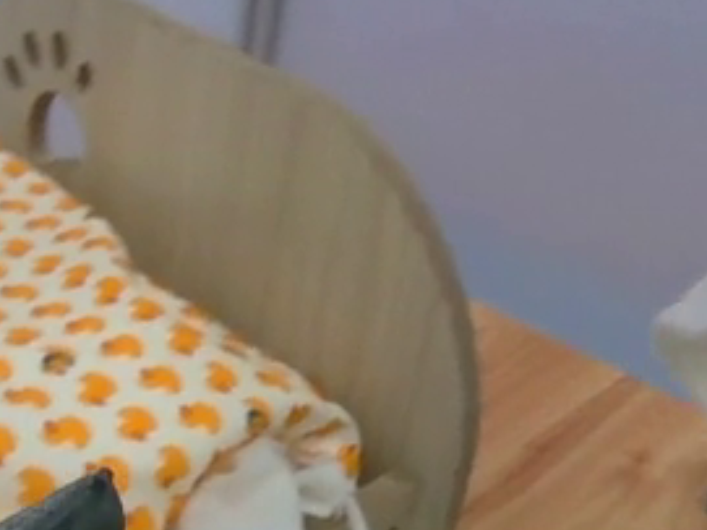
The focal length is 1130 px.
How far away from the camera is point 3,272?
493mm

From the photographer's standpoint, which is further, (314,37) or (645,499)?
(314,37)

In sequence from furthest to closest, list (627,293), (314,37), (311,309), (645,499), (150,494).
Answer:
(314,37) → (627,293) → (645,499) → (311,309) → (150,494)

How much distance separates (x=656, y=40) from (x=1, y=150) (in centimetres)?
47.2

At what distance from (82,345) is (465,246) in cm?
58.2

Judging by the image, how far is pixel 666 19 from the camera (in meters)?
0.831

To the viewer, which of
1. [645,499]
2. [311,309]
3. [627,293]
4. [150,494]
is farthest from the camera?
[627,293]

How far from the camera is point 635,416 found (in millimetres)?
803

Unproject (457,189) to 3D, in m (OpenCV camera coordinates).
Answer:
(0.091, -0.063, 0.974)

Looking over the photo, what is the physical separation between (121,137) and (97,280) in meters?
0.115

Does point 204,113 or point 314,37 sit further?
point 314,37

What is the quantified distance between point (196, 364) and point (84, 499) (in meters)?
0.308

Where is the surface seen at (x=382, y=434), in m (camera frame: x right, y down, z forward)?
(0.013, 0.076, 0.496)

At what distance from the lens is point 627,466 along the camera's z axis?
74.3 cm

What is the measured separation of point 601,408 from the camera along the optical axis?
0.805 metres

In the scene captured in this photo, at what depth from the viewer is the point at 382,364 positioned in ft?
1.600

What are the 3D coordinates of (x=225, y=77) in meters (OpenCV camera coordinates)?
(-0.055, -0.082, 0.516)

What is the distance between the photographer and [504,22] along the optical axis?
0.909 m

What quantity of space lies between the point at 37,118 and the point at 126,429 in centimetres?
26.6

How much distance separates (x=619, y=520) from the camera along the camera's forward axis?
2.257 ft

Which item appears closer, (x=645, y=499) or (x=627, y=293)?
(x=645, y=499)

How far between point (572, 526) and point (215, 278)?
281 millimetres

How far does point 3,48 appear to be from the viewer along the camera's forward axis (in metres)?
0.622
